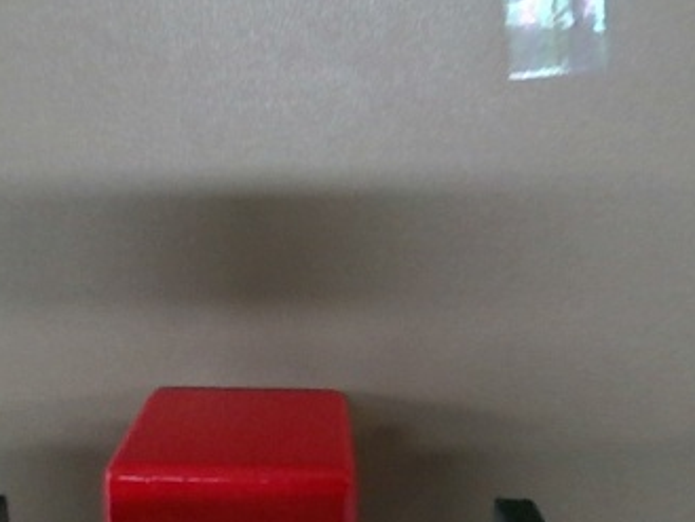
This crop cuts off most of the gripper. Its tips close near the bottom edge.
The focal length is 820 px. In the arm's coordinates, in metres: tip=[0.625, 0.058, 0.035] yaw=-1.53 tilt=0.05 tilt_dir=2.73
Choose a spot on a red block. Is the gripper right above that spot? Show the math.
Red block: at (229, 482)
Going straight down, the gripper lands at: (253, 517)
Offset right in the picture ≈ -0.004 m
Offset up in the picture ≈ 0.011 m
Picture right, in the arm's axes = (cos(yaw), sin(yaw)) = (cos(-1.53), sin(-1.53)) = (0.041, -0.999)
Picture up, in the arm's axes = (-sin(yaw), cos(yaw)) = (0.999, 0.041)
Move = offset right × picture right + offset up × picture up = -0.004 × (0.041, -0.999) + 0.011 × (0.999, 0.041) = (0.011, 0.004) m
New position = tip + move = (0.625, 0.058) + (0.011, 0.004) = (0.636, 0.062) m
Length of the move = √(0.011² + 0.004²) = 0.012 m
Lined up (within 0.02 m)? 0.012 < 0.02, so yes
